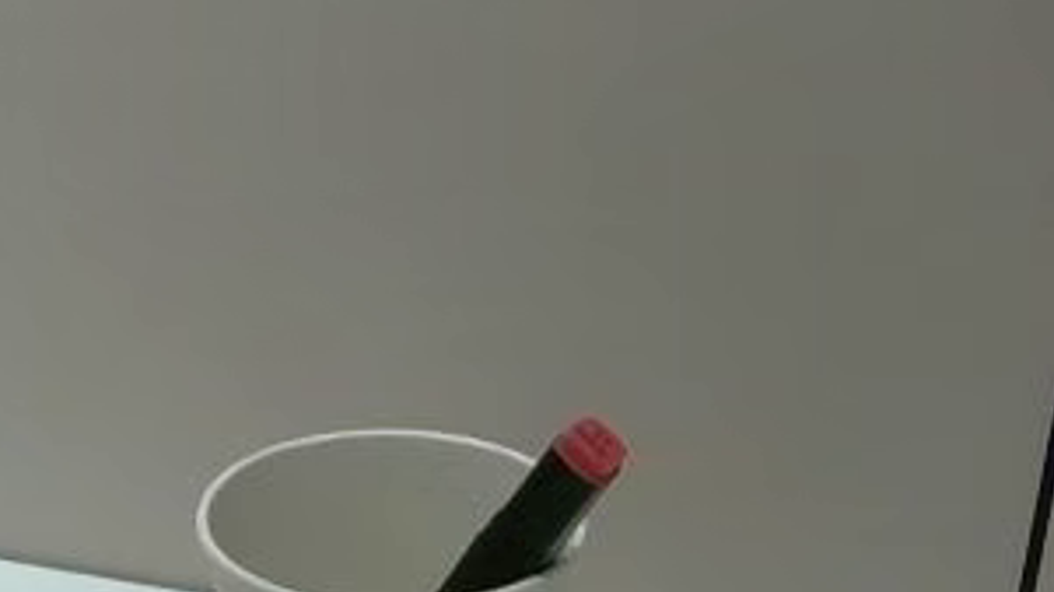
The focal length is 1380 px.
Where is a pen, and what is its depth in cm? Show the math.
Pixel: (579, 464)
Opposite edges: (481, 590), (612, 431)
Apparent size = √((612 - 481)² + (590 - 431)²) = 206 px
Physical size ≈ 4.3 cm
Depth = focal length · physical size / apparent size = 1380 · 4.3 / 206 = 28.8 cm
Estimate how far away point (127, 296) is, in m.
0.451
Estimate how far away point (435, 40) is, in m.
0.389
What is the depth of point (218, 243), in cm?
43.4
